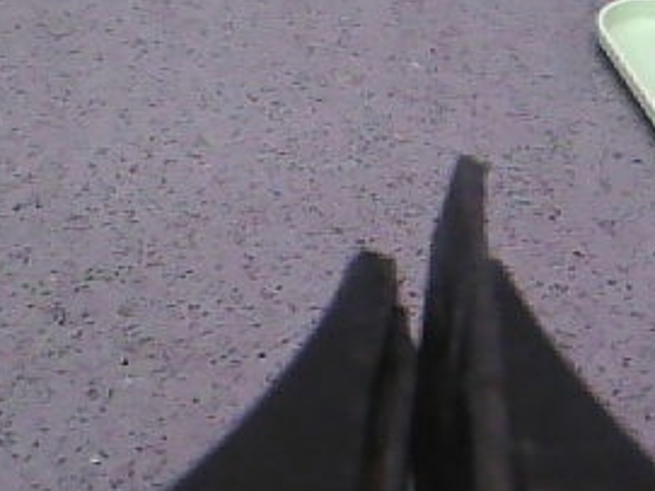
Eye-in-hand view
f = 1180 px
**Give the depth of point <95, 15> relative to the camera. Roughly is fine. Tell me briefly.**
Somewhere near 56 centimetres.

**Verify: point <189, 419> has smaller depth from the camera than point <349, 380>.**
no

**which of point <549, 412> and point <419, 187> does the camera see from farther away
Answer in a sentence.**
I'd go with point <419, 187>.

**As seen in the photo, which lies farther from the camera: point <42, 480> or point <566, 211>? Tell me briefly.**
Farther: point <566, 211>

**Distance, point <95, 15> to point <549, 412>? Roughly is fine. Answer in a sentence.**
My estimate is 50 centimetres.

